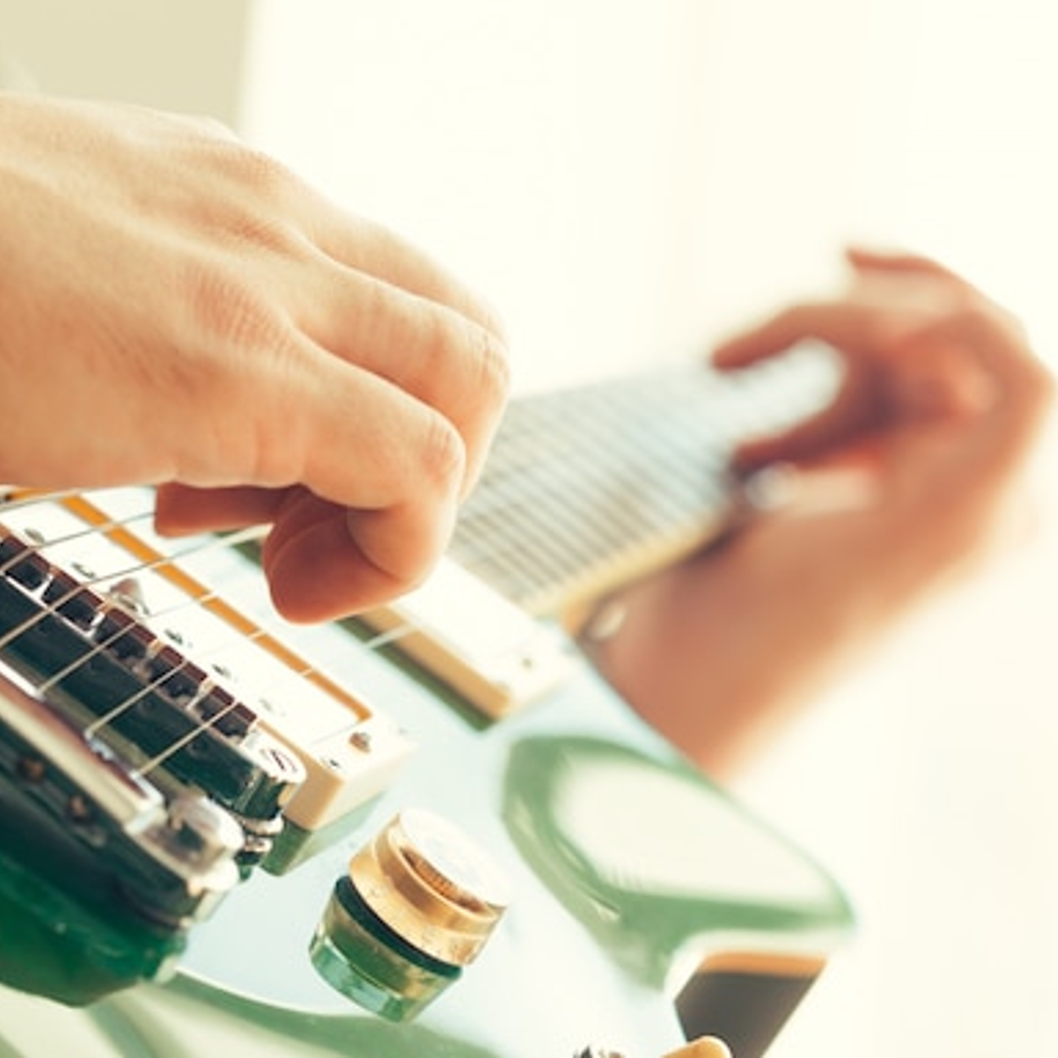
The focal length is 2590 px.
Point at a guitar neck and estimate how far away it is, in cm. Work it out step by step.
Position in the image: (621, 475)
Opposite edges: (464, 566), (827, 356)
Span in pixels = sqrt((827 - 464)^2 + (566 - 356)^2) = 419 px
True span: about 10.2 cm
Distance = focal length * true span / span in pixels = 2590 * 10.2 / 419 = 63.1 cm
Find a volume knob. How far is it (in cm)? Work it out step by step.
Position in the image: (409, 916)
Opposite edges: (348, 996), (467, 838)
Span in pixels = sqrt((467 - 348)^2 + (996 - 838)^2) = 198 px
True span: about 2.8 cm
Distance = focal length * true span / span in pixels = 2590 * 2.8 / 198 = 36.6 cm
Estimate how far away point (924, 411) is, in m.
0.787
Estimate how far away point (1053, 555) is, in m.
0.815
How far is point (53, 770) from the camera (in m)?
0.346
